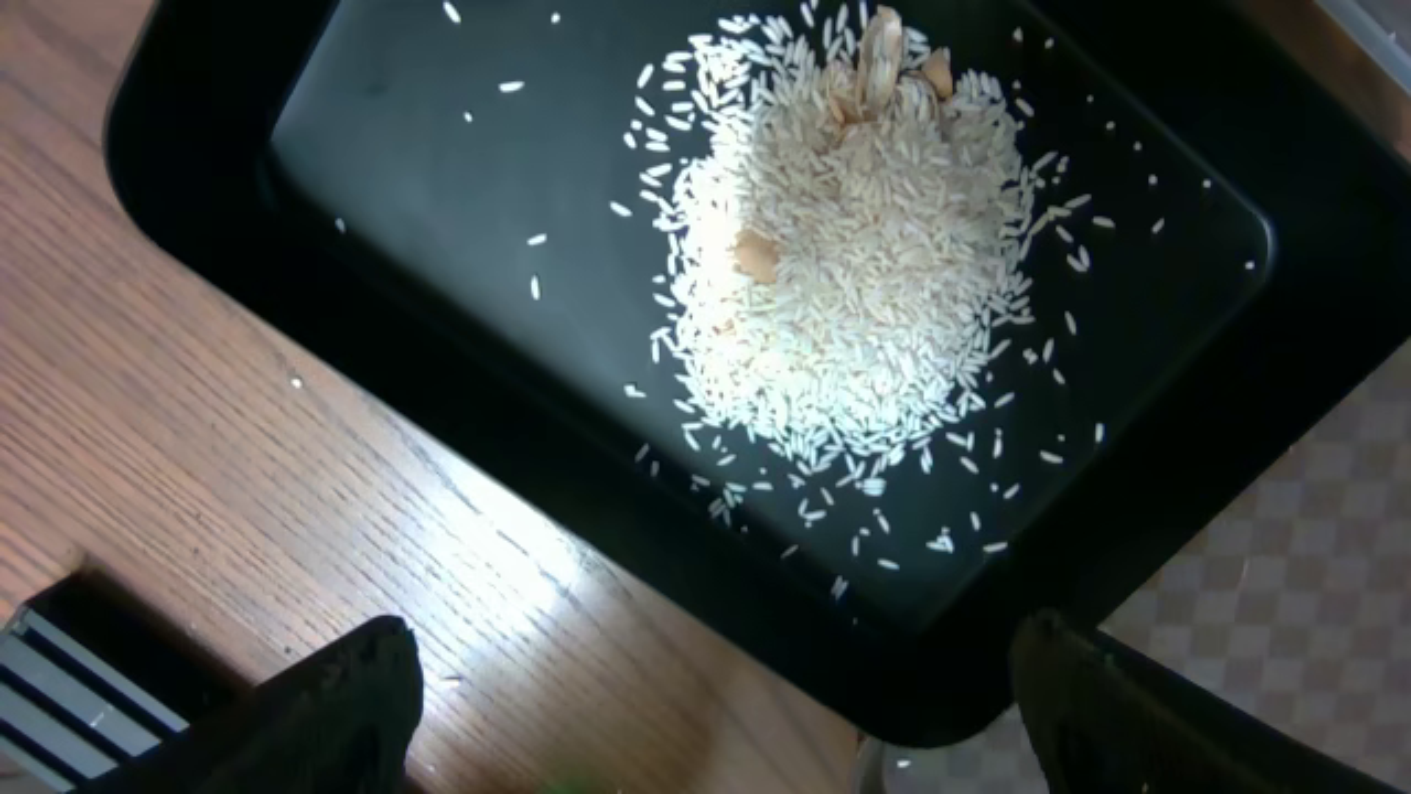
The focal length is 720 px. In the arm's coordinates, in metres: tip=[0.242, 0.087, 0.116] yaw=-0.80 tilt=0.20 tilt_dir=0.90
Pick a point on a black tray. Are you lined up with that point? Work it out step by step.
Black tray: pixel (1282, 329)
Going straight down, the gripper lands at: (720, 404)
Gap right in the picture ≈ 0.151 m
Gap up in the picture ≈ 0.028 m
Picture right, in the arm's axes = (cos(yaw), sin(yaw)) = (cos(-0.80), sin(-0.80)) = (0.697, -0.717)
Picture up, in the arm's axes = (-sin(yaw), cos(yaw)) = (0.717, 0.697)
Move = gap right × picture right + gap up × picture up = 0.151 × (0.697, -0.717) + 0.028 × (0.717, 0.697) = (0.125, -0.089) m
Target = tip + move = (0.242, 0.087) + (0.125, -0.089) = (0.367, -0.002) m
Length of the move = √(0.125² + (-0.089)²) = 0.153 m
Lined up (within 0.02 m)? 0.153 ≥ 0.02, so no
